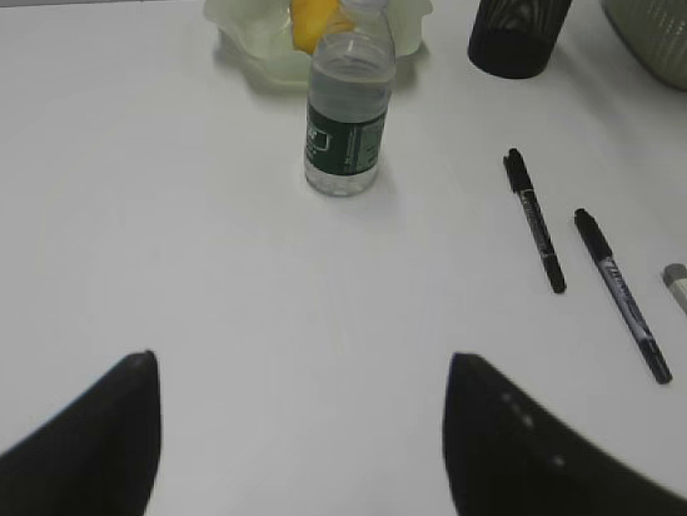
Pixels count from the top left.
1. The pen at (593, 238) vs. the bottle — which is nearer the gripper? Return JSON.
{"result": "bottle"}
